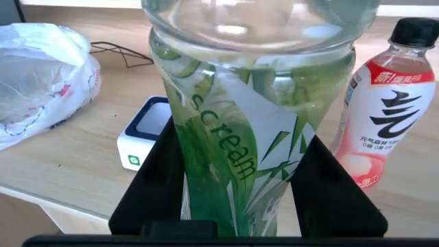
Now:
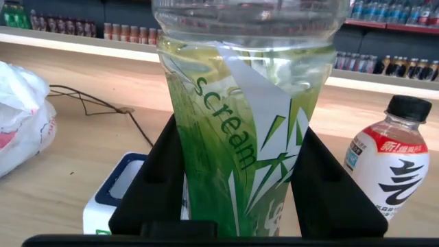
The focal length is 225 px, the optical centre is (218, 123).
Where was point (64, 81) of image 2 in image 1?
[107, 37]
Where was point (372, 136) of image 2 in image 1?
[370, 68]
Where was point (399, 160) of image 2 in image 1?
[392, 92]
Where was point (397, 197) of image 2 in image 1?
[390, 130]
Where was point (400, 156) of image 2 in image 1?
[394, 87]
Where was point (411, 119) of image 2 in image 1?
[415, 45]
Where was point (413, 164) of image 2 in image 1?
[407, 95]
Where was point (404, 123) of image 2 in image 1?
[409, 51]
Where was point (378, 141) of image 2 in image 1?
[373, 73]
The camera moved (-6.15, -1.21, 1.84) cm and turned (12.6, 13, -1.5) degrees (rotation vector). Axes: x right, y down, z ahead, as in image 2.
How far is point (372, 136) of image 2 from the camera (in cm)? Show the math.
Same point in image 1: (370, 68)
Lens distortion: small
With the camera's turn undone = (370, 68) rotated by (-12.6, -13, 1.5) degrees = (302, 125)
Shift in x = 302 - 372 = -70 px
Pixels from centre = 302 - 218 = 84 px
Depth = (focal length * move right - pixels from centre * move ahead) / shift = (225 * (-6.15) - 84 * 1.84) / (-70) = (-1383.75 - 154.56) / (-70) = -1538.31 / (-70) = 22.0 cm
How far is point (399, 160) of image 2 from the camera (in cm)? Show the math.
Same point in image 1: (392, 92)
Lens distortion: small
With the camera's turn undone = (392, 92) rotated by (-12.6, -13, 1.5) degrees = (321, 146)
Shift in x = 321 - 399 = -78 px
Pixels from centre = 321 - 218 = 103 px
Depth = (focal length * move right - pixels from centre * move ahead) / shift = (225 * (-6.15) - 103 * 1.84) / (-78) = (-1383.75 - 189.52) / (-78) = -1573.27 / (-78) = 20.2 cm
